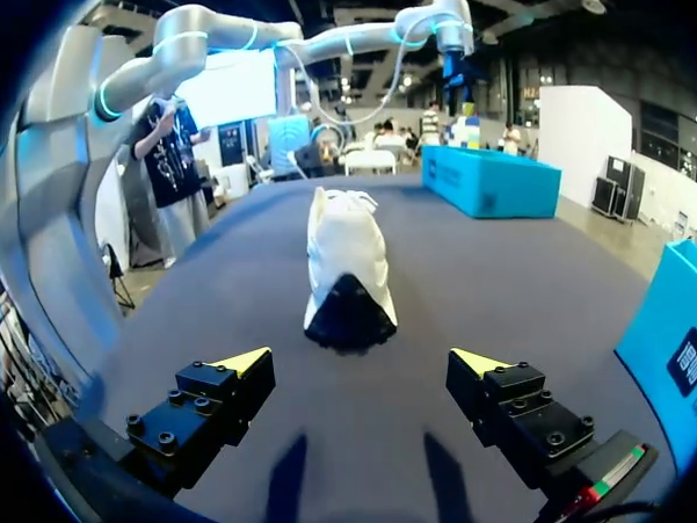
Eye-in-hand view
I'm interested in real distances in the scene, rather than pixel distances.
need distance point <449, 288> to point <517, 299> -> 3.7 inches.
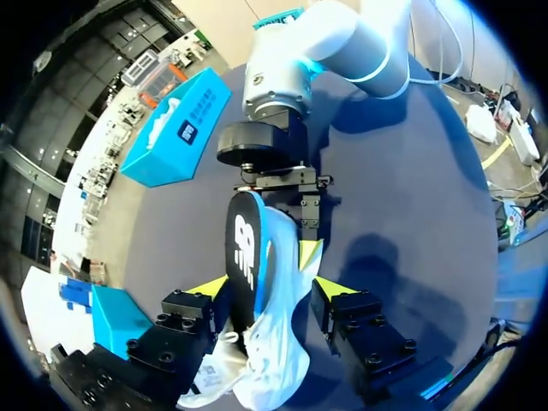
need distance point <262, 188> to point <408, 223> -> 7.9 inches.
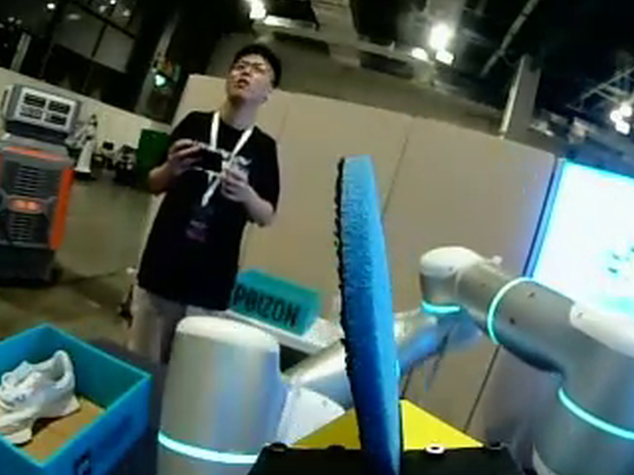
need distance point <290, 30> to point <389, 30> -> 72.1 inches.
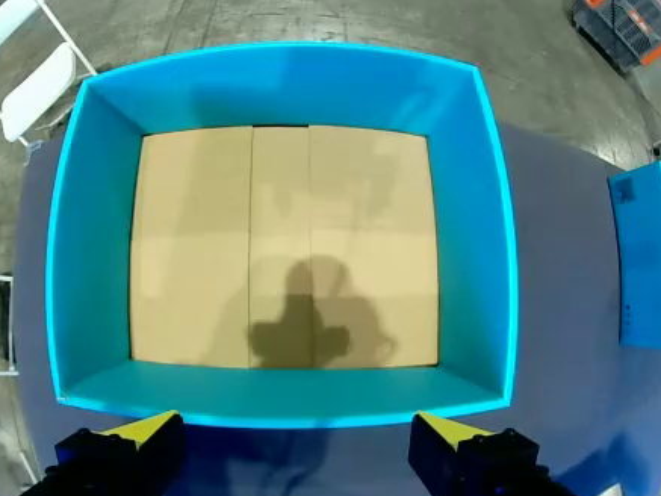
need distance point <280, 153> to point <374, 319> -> 8.4 inches.
